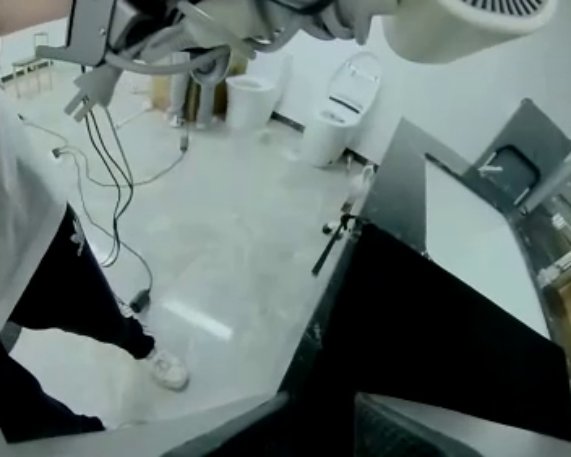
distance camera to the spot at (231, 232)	54 in
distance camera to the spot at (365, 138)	89 in
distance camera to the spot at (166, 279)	42 in
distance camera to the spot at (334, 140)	78 in
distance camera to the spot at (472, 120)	67 in
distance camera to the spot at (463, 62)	61 in
